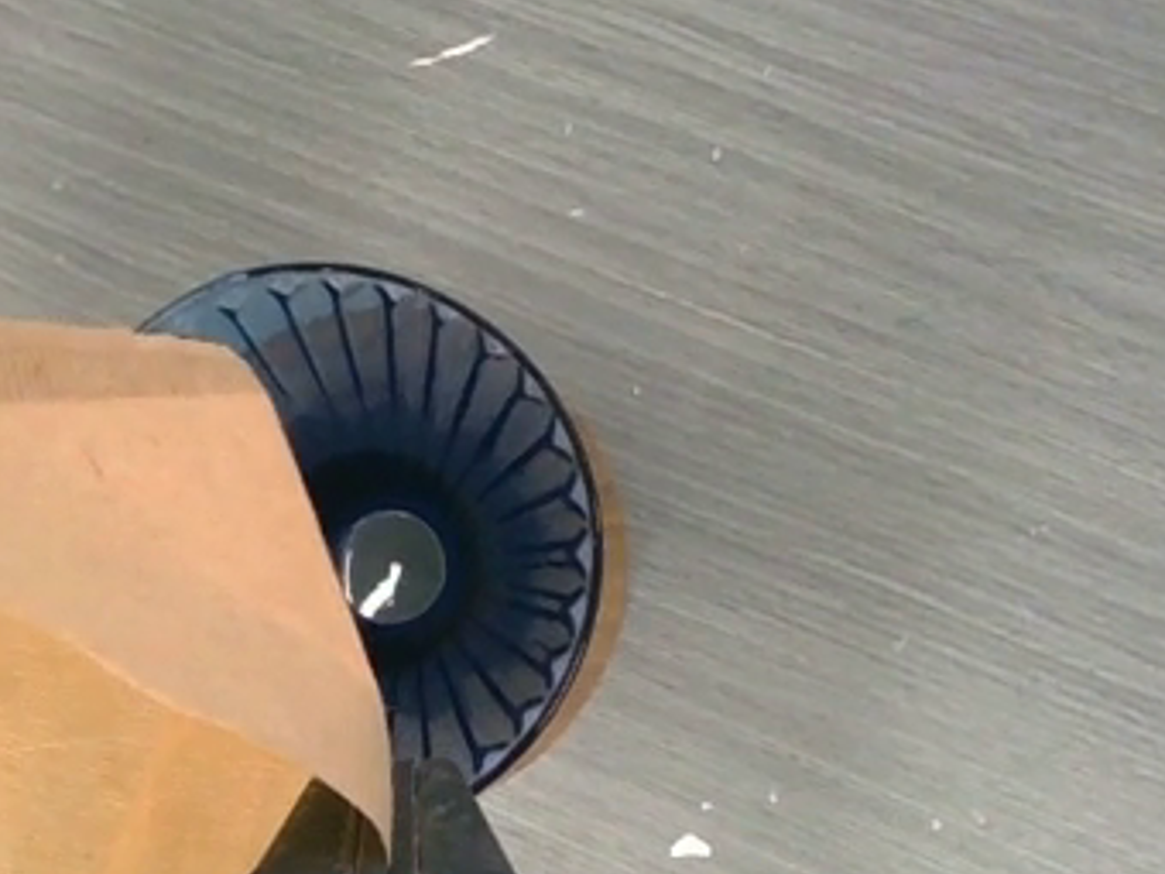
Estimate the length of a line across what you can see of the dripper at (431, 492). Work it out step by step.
True span ≈ 8.5 cm
Edge pixels: (289, 265), (565, 707)
Span in the image = √((565 - 289)² + (707 - 265)²) = 521 px
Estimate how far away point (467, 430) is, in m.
0.266
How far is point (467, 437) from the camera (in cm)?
26.8
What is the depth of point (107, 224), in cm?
45.3
